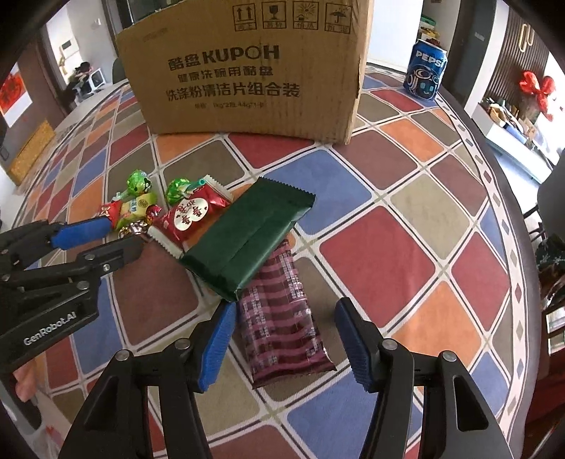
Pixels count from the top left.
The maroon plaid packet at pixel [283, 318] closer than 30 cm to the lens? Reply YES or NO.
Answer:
YES
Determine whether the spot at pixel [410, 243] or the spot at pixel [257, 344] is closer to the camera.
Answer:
the spot at pixel [257, 344]
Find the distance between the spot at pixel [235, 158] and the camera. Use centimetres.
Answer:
18.3 cm
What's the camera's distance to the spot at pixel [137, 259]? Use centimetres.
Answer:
14.1 cm
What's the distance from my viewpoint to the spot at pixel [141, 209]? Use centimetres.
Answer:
14.8 cm
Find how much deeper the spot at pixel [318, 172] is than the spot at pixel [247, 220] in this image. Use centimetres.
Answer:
4.0 cm
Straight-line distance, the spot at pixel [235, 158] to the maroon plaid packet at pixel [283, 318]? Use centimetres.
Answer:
14.3 cm
